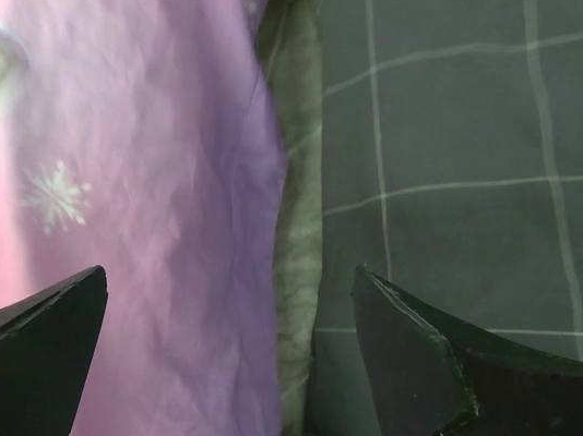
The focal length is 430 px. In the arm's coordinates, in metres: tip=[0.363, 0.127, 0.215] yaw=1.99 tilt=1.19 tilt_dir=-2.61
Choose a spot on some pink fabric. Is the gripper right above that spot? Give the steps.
Pink fabric: at (135, 161)
Spot straight below the gripper: (307, 322)
Error right in the image ≈ -0.065 m
Error up in the image ≈ 0.071 m
Image right, in the arm's axes = (cos(yaw), sin(yaw)) = (cos(1.99), sin(1.99)) = (-0.407, 0.913)
Image up, in the arm's axes = (-sin(yaw), cos(yaw)) = (-0.913, -0.407)
Move = error right · image right + error up · image up = -0.065 · (-0.407, 0.913) + 0.071 · (-0.913, -0.407) = (-0.038, -0.088) m
Target = tip + move = (0.363, 0.127) + (-0.038, -0.088) = (0.325, 0.039) m
Distance to move = √((-0.038)² + (-0.088)²) = 0.096 m
Lined up (within 0.02 m)? 0.096 ≥ 0.02, so no
